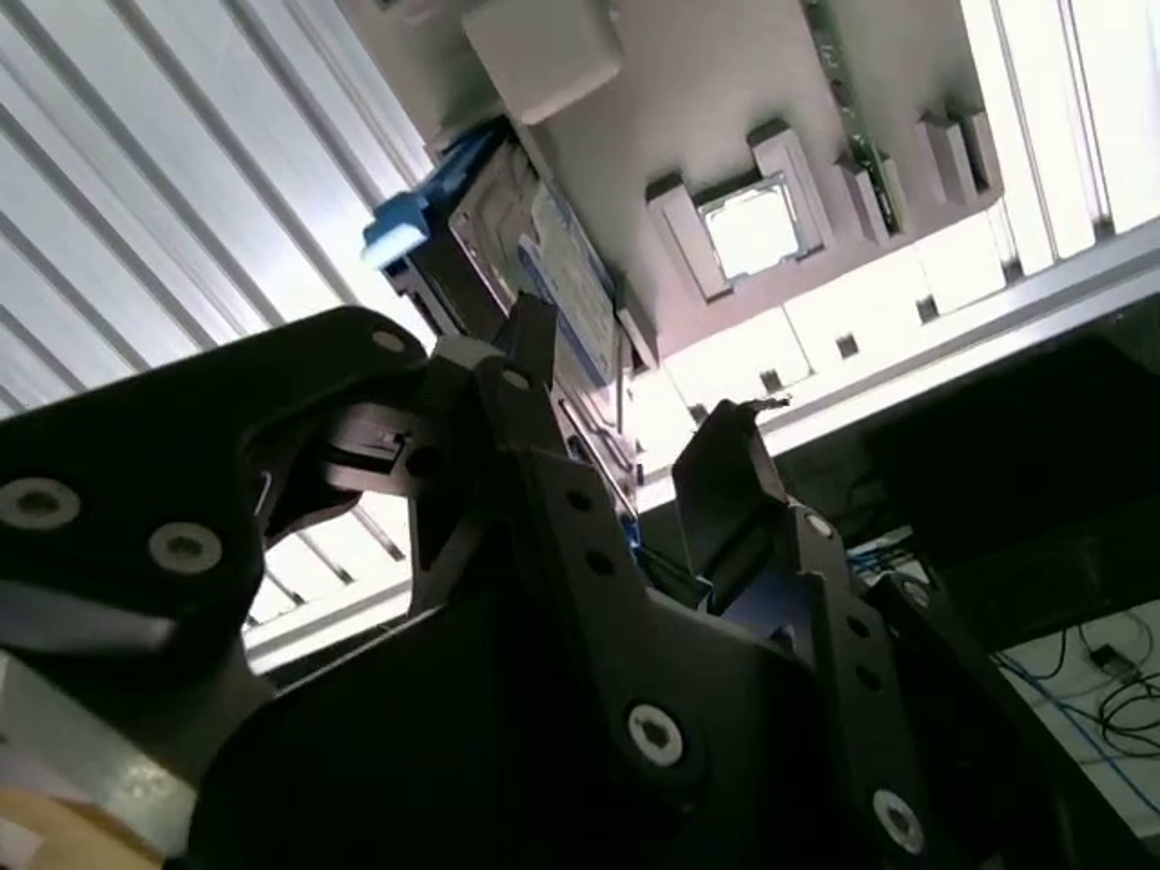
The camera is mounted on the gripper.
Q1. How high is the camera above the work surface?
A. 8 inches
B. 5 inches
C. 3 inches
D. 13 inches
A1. D

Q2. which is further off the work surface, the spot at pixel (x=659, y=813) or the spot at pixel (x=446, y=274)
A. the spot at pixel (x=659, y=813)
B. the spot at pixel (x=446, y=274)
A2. A

